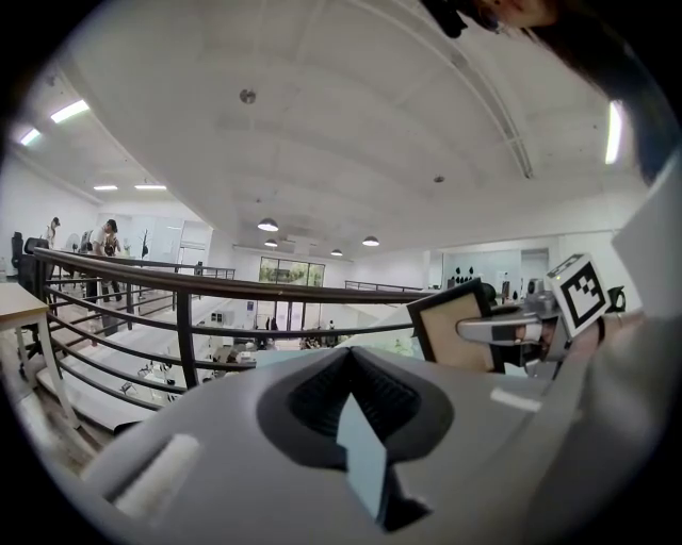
the point at (421, 247) camera depth - 4.01 meters
point-to-point distance the point at (270, 129)–the point at (421, 247) - 4.27 meters
viewer distance to the point at (467, 171) - 2.48 meters
